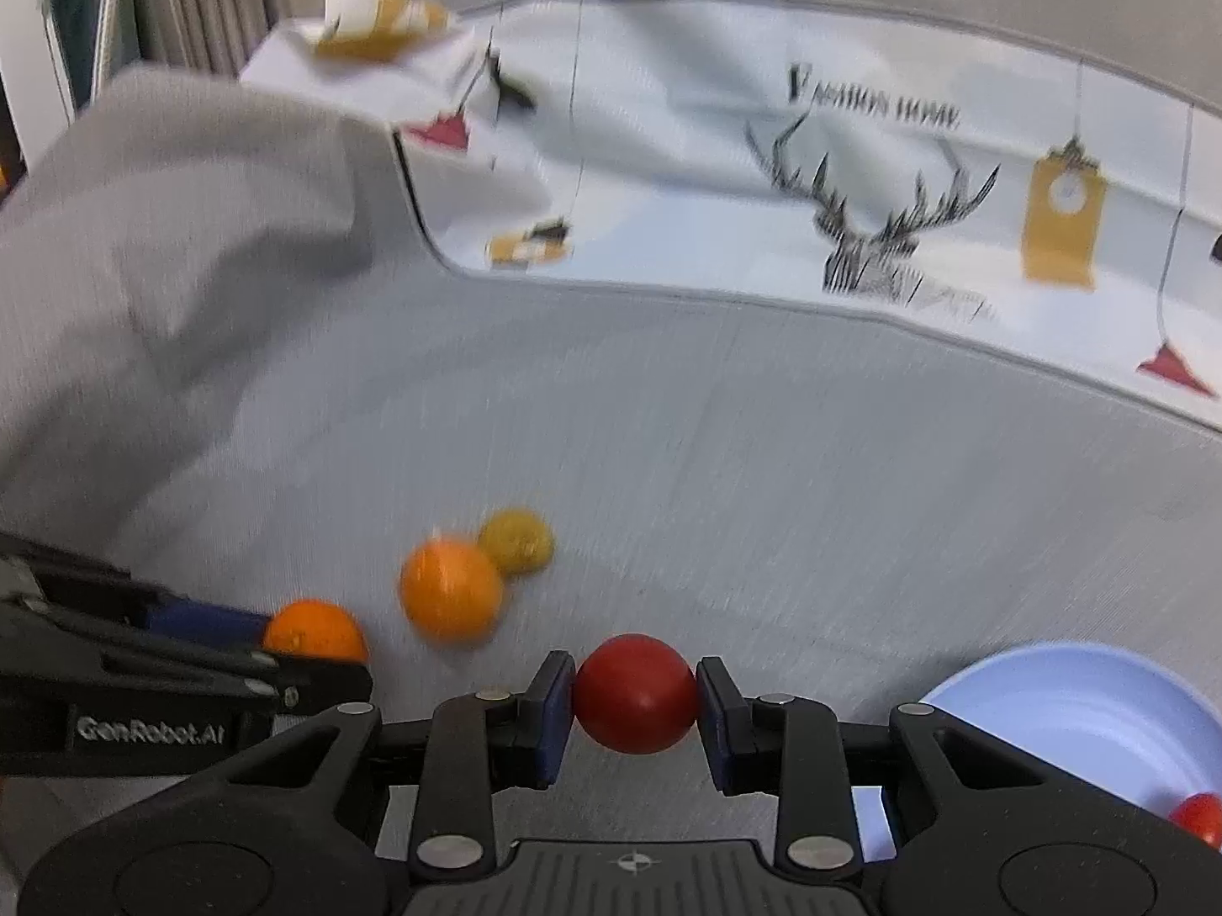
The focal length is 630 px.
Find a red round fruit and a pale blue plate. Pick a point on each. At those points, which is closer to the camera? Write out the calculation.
Red round fruit: pixel (637, 692), depth: about 13.0 cm
Pale blue plate: pixel (1089, 716), depth: about 18.5 cm
Compare the depths: 13.0 < 18.5
Closer to the camera: red round fruit
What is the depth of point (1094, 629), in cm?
21.7
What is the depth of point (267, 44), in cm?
28.5
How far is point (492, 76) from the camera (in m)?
0.388
